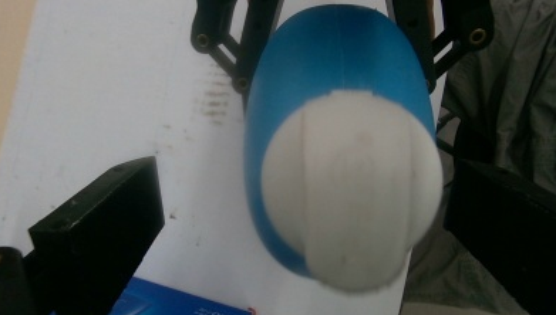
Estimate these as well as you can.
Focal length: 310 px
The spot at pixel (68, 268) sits 70 mm from the camera.
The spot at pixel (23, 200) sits 367 mm from the camera.
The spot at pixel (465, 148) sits 515 mm from the camera.
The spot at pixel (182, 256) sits 338 mm from the camera.
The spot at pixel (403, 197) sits 51 mm from the camera.
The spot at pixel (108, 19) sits 372 mm from the camera.
